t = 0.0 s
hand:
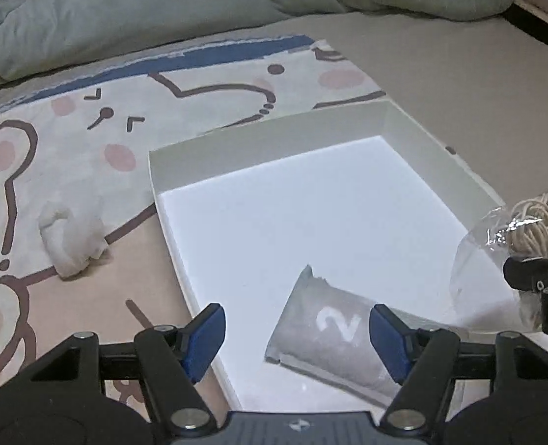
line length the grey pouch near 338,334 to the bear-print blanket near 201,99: 33.4 centimetres
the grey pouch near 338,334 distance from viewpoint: 24.0 centimetres
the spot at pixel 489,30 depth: 80.9 centimetres
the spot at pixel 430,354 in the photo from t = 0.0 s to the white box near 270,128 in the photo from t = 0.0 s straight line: 30.0 centimetres
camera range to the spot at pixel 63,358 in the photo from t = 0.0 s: 8.0 centimetres
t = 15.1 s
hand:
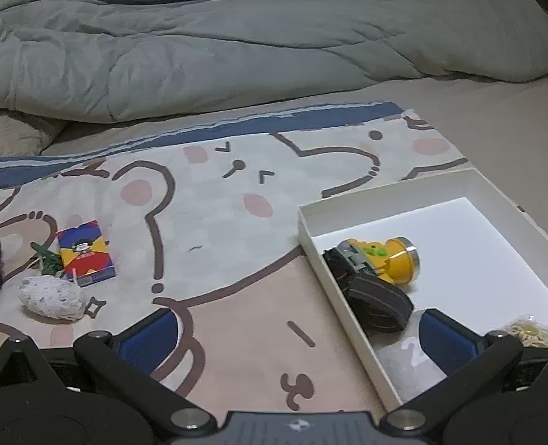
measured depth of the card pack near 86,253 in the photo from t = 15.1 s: 39.6 centimetres
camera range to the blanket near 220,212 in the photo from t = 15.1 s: 46.4 centimetres
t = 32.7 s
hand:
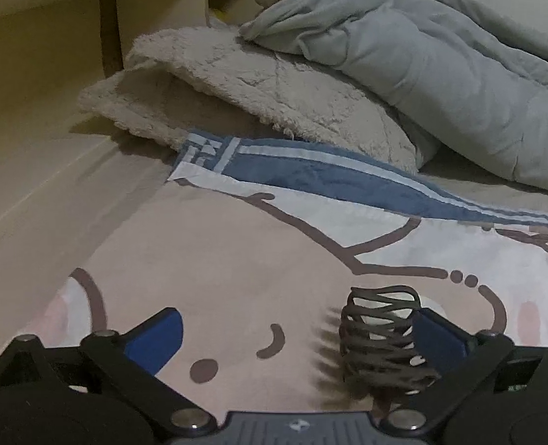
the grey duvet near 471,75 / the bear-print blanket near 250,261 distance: 38.8 centimetres
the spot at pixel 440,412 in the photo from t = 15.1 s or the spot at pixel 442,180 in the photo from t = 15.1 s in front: the spot at pixel 440,412 in the photo from t = 15.1 s
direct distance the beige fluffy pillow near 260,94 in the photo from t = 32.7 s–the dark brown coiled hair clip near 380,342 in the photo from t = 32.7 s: 30.7 centimetres
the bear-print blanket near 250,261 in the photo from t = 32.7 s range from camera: 30.7 centimetres
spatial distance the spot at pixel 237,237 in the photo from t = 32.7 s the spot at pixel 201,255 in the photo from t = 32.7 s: 3.9 centimetres
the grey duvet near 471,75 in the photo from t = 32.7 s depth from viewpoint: 42.0 centimetres
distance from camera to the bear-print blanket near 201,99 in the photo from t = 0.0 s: 44.0 centimetres
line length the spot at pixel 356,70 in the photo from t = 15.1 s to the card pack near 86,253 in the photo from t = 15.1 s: 65.7 centimetres
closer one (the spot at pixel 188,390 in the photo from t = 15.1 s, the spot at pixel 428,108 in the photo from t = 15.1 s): the spot at pixel 188,390 in the photo from t = 15.1 s
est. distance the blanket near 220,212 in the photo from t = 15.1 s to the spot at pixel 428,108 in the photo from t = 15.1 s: 52.3 centimetres
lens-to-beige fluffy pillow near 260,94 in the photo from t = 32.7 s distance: 40.5 centimetres
